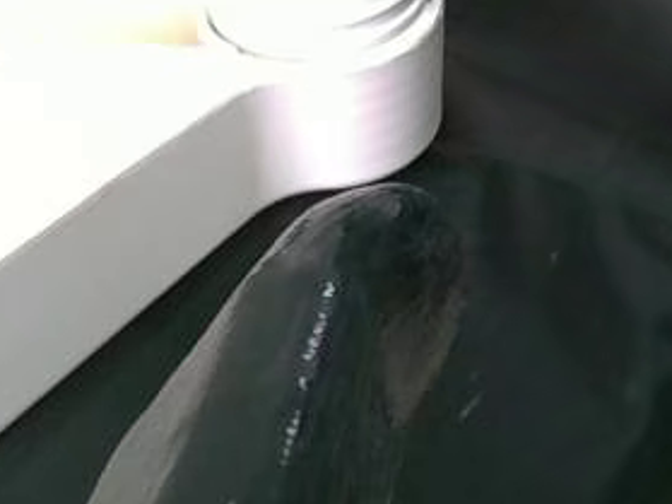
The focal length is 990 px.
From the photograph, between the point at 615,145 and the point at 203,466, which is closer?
the point at 203,466

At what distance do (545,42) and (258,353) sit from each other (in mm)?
229

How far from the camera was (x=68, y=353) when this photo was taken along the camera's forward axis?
203 millimetres

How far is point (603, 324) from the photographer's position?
0.677ft

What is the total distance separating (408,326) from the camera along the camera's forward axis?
0.087 m

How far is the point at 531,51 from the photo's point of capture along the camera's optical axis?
275mm

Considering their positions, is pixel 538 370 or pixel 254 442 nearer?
pixel 254 442

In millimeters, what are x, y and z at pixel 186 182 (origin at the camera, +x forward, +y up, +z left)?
(209, 15, 29)

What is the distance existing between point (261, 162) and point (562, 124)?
0.082m

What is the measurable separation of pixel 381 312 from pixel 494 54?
0.692ft

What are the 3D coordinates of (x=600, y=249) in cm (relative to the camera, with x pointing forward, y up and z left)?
(22.0, 0.0, -6.1)

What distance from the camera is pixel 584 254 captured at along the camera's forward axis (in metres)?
0.220

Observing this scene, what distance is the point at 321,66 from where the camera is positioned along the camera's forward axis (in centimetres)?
21.0

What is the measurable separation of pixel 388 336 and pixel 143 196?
12.9 centimetres

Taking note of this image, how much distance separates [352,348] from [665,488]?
132 mm

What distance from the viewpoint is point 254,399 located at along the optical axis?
0.066m

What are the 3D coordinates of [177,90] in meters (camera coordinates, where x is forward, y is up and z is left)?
(0.215, 0.034, 0.033)

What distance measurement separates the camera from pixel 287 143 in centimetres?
22.0

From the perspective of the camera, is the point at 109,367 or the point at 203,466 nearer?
the point at 203,466

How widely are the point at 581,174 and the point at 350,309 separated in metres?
0.175

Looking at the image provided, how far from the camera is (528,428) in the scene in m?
0.193
